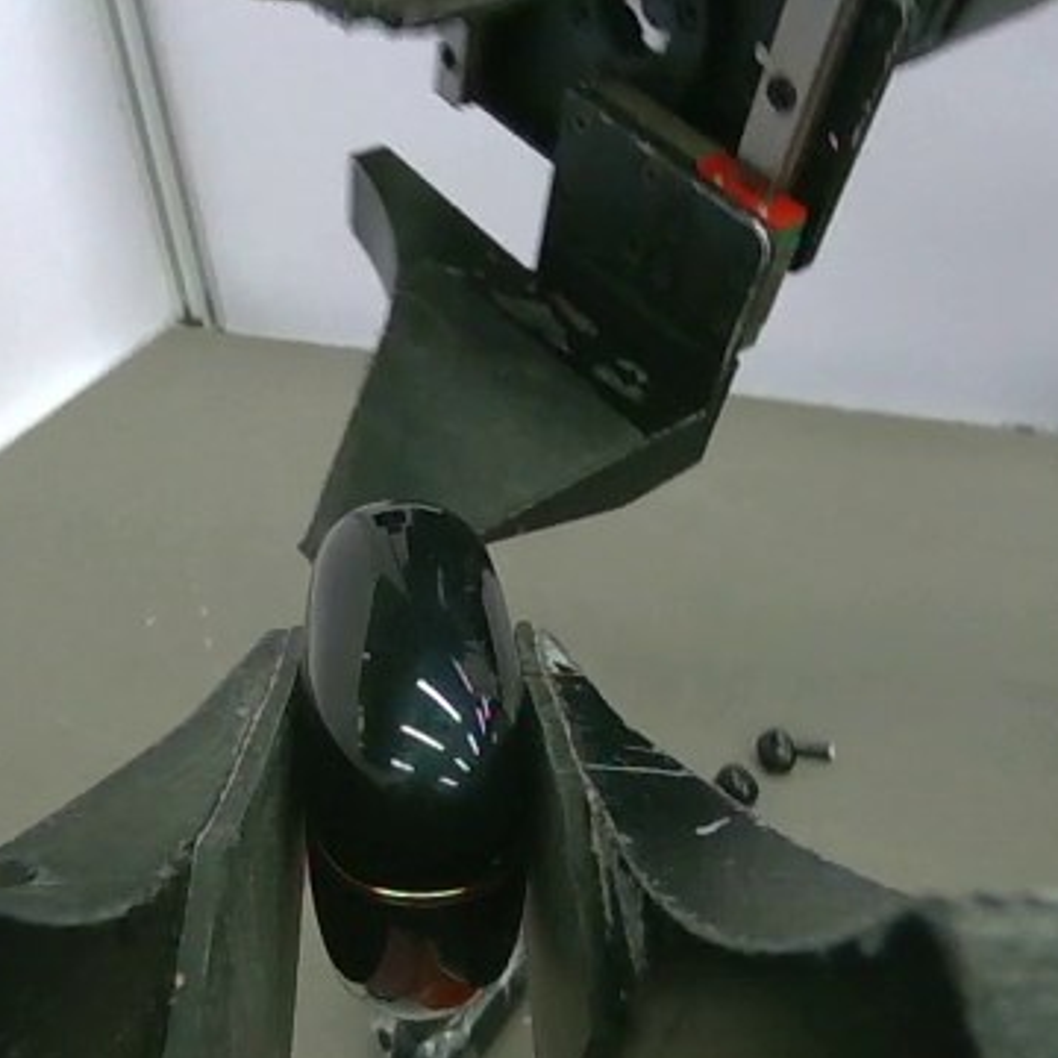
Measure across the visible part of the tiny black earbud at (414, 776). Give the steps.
True size ≈ 5.4 cm
Opposite edges: (414, 506), (414, 1012)
Size in pixels = 1012 - 506 = 506 px
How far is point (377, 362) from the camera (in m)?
0.206
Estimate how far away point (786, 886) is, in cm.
7.3
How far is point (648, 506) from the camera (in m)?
0.652
